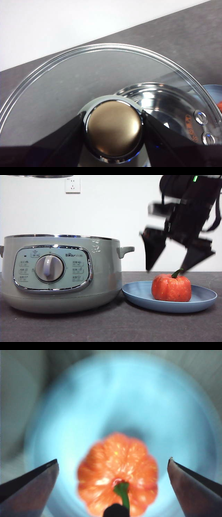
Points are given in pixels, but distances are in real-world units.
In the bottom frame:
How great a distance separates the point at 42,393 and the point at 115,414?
84mm

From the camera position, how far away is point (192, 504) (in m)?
0.10

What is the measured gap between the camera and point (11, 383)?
117 mm

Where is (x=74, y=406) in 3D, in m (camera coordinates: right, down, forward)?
(-0.047, -0.032, 0.187)

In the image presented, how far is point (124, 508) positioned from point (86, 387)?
0.444ft

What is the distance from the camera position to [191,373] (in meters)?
0.18

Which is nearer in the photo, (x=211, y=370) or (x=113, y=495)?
(x=113, y=495)

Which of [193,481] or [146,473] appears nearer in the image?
[193,481]

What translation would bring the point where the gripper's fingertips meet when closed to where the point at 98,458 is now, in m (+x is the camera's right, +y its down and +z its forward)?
(-0.013, -0.004, 0.003)

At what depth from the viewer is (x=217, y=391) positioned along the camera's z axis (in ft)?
0.60

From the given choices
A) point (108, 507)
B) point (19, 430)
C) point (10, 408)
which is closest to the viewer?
point (108, 507)

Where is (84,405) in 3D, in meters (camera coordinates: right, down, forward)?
(-0.035, -0.033, 0.189)

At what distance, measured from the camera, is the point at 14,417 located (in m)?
0.14

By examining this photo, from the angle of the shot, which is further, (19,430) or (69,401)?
(69,401)

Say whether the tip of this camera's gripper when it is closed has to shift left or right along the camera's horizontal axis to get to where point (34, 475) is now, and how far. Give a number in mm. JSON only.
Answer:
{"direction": "left", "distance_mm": 49}

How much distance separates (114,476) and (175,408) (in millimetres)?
106

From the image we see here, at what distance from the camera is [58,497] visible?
0.614 feet

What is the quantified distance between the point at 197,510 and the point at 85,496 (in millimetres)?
89

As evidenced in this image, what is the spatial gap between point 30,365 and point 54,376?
2.43 inches

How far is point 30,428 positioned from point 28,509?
10.4 centimetres

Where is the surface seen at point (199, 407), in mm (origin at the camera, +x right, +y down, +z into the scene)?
(90, -27, 166)

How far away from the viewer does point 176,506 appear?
0.18 meters

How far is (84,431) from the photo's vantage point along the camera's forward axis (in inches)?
7.62

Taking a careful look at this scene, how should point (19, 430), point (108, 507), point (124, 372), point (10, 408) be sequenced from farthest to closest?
1. point (124, 372)
2. point (19, 430)
3. point (10, 408)
4. point (108, 507)

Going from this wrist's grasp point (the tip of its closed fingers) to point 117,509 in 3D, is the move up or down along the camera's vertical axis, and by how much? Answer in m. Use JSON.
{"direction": "down", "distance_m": 0.019}

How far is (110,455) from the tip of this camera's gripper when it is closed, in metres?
0.008

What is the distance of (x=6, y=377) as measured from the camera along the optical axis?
0.360 feet
